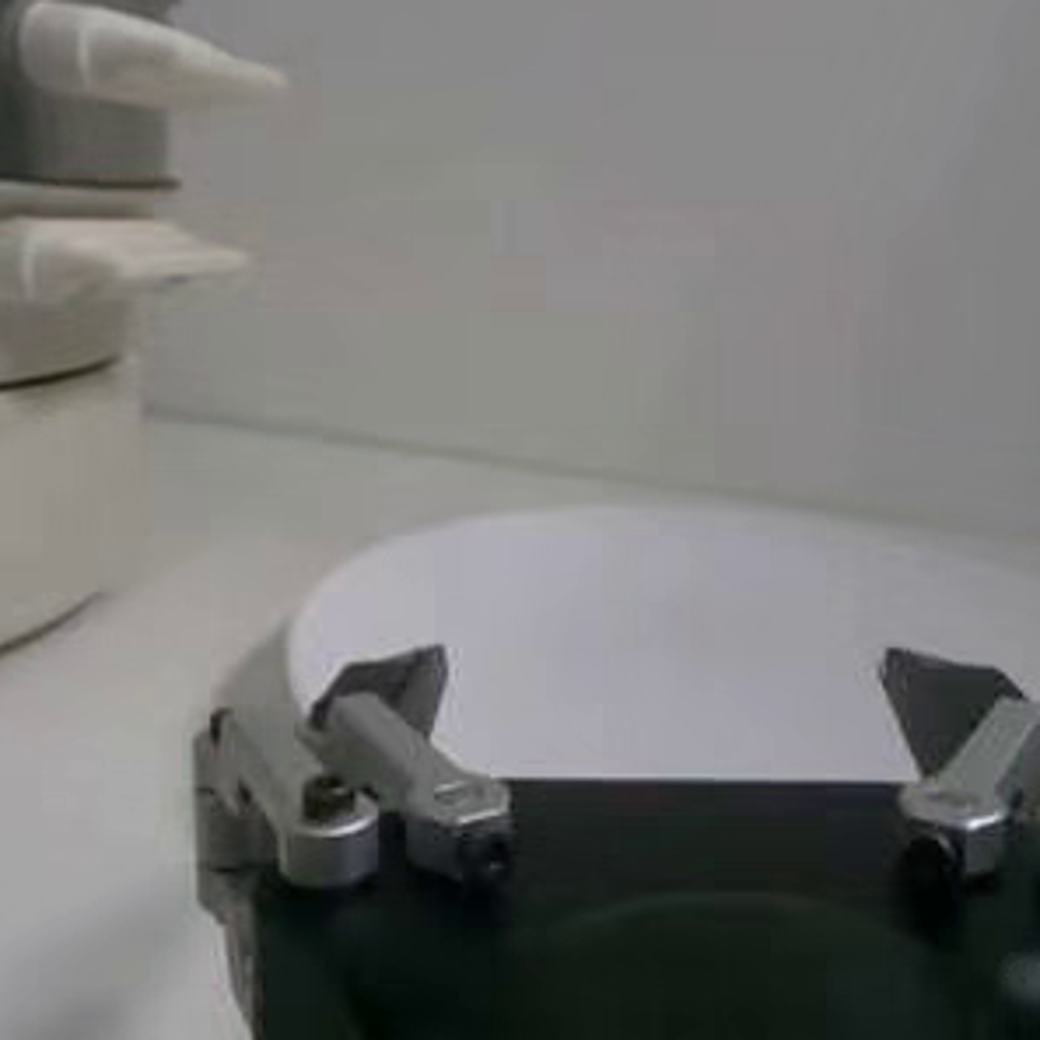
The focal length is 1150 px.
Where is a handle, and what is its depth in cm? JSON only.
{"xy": [99, 54], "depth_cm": 31.2}
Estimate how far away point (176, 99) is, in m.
0.342
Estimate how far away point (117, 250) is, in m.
0.326
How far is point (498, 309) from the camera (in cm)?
67.1
